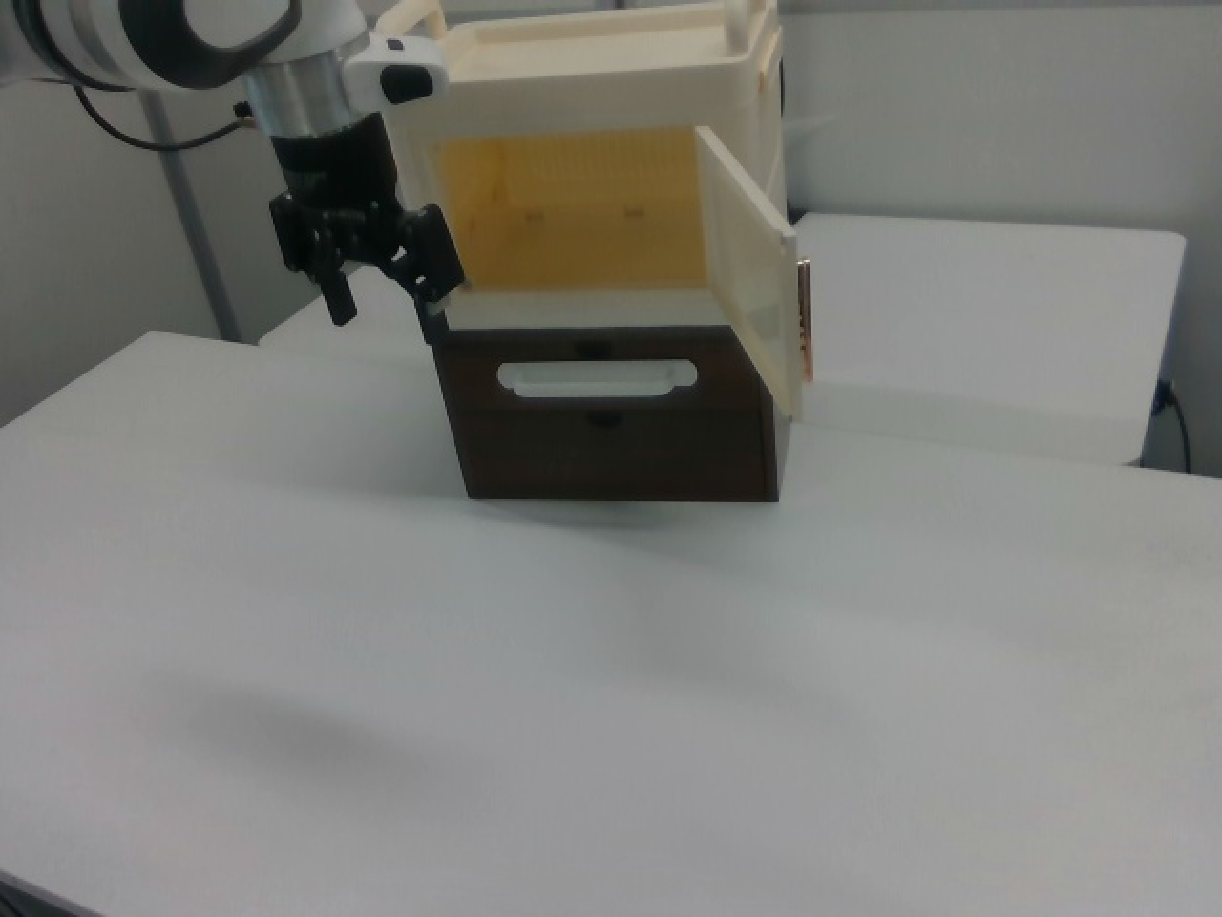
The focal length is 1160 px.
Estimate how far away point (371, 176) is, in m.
0.778
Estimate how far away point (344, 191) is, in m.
0.772
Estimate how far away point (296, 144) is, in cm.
76.9
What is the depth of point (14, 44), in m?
0.671
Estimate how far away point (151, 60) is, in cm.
63.0
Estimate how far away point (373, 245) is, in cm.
80.7
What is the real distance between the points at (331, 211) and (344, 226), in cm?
3.7
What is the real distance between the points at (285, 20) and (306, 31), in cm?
3.5
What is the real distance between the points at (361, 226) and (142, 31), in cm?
21.4
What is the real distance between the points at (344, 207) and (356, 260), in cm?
6.1
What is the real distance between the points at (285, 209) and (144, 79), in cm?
19.4
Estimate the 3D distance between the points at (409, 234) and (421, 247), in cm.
1.2
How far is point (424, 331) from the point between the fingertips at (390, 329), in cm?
4.9
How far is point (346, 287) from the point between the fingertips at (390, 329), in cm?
5.0
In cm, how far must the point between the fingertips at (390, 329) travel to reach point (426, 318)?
5.5
